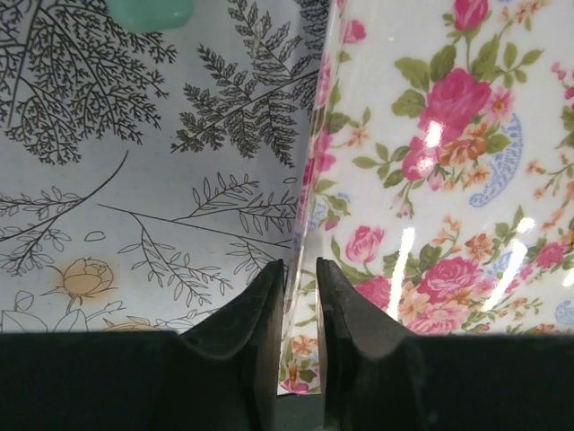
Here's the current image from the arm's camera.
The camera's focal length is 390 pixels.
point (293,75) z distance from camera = 12.0 centimeters.
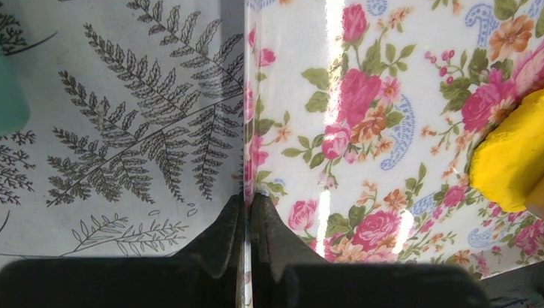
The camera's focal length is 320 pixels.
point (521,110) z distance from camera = 17.9 centimeters.
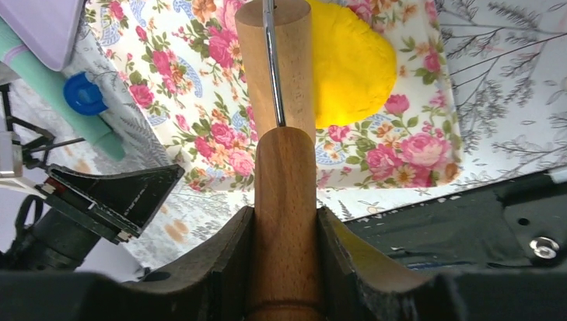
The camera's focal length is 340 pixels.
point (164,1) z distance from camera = 27.7 centimeters.
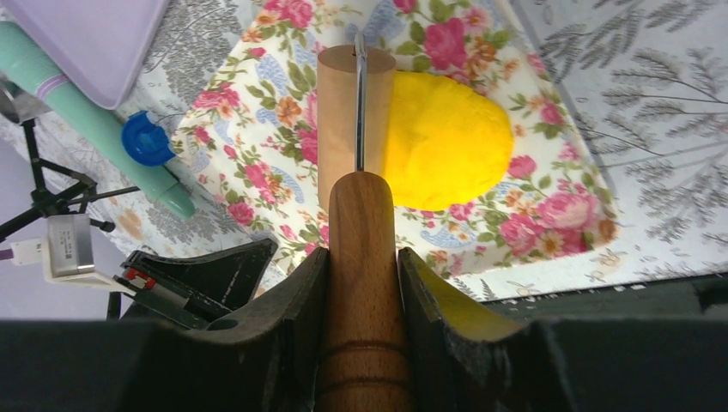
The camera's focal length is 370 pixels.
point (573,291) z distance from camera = 24.8 centimeters.
